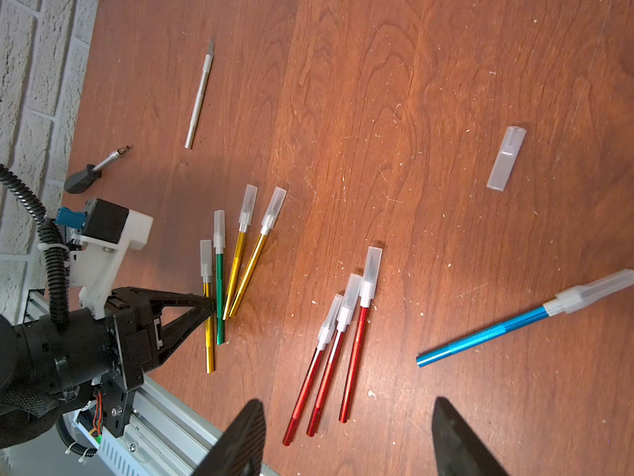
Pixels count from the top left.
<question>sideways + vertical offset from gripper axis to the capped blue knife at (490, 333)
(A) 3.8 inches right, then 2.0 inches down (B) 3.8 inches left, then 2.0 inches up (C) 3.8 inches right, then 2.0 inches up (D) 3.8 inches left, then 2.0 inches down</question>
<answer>A</answer>
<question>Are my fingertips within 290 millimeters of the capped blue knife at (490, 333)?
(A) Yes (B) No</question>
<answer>A</answer>
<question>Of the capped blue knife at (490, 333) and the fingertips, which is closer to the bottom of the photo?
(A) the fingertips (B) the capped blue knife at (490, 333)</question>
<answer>A</answer>
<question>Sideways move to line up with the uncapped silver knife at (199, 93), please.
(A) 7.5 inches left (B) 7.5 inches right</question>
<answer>A</answer>
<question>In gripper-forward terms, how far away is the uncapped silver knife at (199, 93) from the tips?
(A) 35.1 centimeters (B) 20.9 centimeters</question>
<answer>A</answer>
